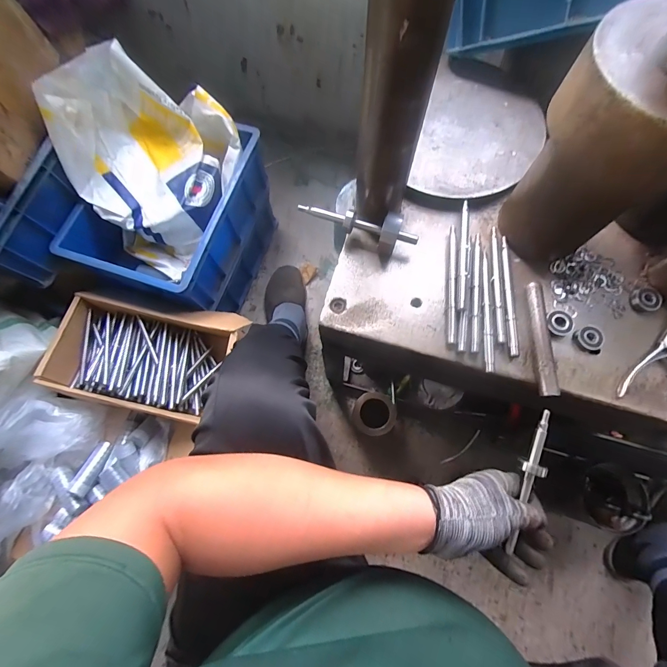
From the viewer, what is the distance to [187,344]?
0.736 m

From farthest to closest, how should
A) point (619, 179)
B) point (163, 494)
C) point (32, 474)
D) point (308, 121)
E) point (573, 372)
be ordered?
point (308, 121) → point (32, 474) → point (573, 372) → point (619, 179) → point (163, 494)

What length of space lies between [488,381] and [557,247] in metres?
0.402

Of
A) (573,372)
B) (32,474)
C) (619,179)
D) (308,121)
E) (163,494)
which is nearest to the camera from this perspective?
(163,494)

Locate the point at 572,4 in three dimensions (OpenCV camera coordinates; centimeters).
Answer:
(30.5, -41.9, 44.1)

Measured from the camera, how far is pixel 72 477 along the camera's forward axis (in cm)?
68.5

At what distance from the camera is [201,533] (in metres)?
0.277

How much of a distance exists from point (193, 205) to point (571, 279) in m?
0.679

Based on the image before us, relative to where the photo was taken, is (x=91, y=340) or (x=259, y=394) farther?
(x=91, y=340)

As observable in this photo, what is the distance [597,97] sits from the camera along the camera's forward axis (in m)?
0.282

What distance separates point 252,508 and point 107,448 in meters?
0.568

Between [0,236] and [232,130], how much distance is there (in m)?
0.447

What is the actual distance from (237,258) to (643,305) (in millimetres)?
736

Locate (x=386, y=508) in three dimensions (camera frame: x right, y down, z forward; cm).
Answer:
(5.1, 16.8, 33.2)

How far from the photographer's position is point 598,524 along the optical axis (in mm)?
622

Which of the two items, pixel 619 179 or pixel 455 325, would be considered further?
pixel 455 325

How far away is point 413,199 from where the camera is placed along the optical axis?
1.625ft

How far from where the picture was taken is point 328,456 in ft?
1.391

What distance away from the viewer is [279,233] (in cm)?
97.5

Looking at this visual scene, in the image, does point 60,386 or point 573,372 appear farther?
point 60,386

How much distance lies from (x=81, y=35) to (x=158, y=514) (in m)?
1.036

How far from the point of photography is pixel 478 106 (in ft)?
1.703

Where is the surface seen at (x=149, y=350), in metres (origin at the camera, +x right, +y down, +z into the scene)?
(-0.380, 0.035, 0.715)
